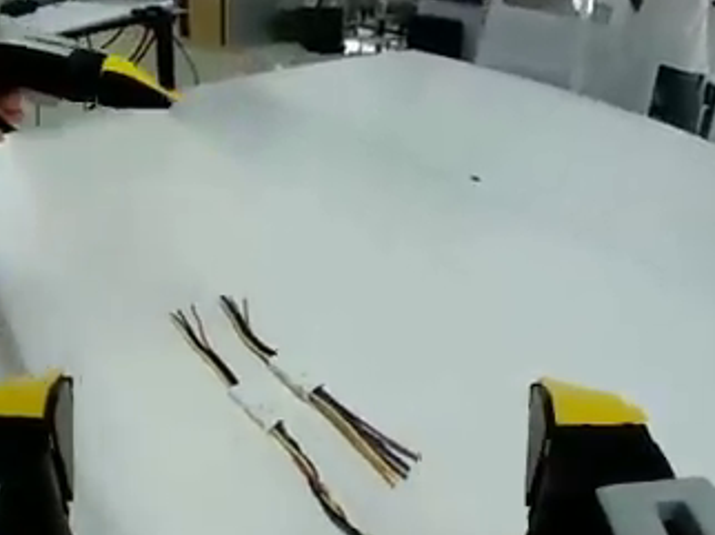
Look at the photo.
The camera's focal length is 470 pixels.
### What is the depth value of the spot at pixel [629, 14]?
About 190.2cm

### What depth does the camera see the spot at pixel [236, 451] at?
About 21.4cm

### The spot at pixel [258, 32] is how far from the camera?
About 469.1cm

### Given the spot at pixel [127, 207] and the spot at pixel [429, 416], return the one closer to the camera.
The spot at pixel [429, 416]

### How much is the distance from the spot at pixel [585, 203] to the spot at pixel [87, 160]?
About 55.4cm

